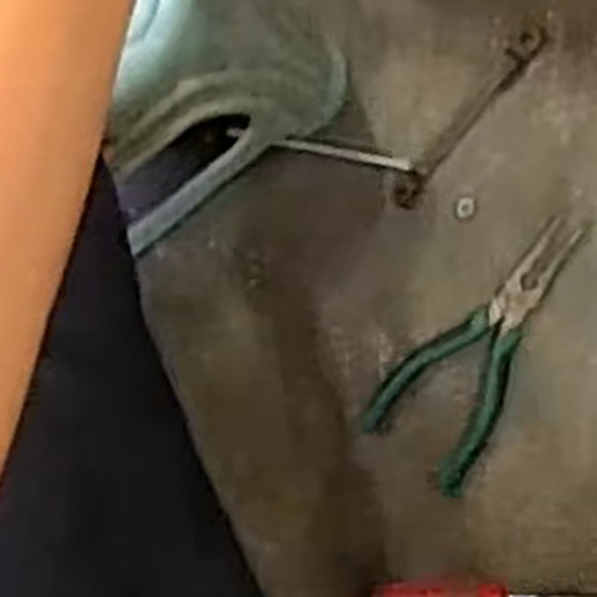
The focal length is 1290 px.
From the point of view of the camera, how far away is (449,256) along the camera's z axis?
2.771 ft

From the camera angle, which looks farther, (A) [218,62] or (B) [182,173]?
(B) [182,173]

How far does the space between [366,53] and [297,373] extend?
215mm

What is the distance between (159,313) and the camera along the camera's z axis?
33.83 inches

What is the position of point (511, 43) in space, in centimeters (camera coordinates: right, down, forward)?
(13.9, -16.6, 83.6)

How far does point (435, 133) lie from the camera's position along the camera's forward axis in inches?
33.12

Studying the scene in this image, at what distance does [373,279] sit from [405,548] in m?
0.175

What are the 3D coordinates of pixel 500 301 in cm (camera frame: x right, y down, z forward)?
(12.9, 0.2, 82.4)

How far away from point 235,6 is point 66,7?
43.8 cm

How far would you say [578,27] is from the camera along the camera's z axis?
838mm

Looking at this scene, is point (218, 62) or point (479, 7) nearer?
point (218, 62)

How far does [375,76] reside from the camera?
84.3 centimetres

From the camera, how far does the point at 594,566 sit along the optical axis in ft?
2.697

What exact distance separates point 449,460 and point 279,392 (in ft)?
0.391

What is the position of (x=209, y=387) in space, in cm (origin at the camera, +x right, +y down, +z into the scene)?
(-5.9, 5.9, 85.7)

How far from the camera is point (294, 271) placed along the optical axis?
2.804 feet

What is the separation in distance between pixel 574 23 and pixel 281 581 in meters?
0.410

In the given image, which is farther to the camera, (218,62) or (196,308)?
(196,308)

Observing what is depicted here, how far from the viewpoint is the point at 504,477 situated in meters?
0.830

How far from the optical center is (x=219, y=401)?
2.810 ft

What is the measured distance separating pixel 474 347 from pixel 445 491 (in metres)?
0.095
